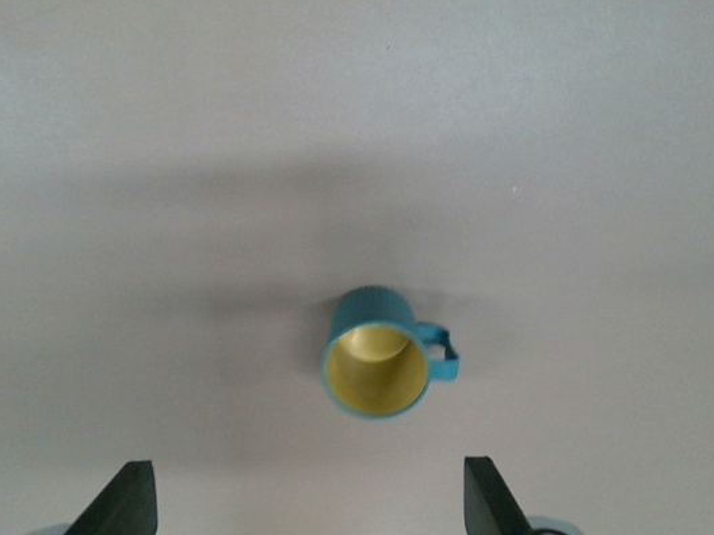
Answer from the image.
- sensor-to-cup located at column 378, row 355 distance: 487 millimetres
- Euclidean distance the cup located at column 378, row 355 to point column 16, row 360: 357 millimetres
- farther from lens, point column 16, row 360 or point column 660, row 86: point column 16, row 360
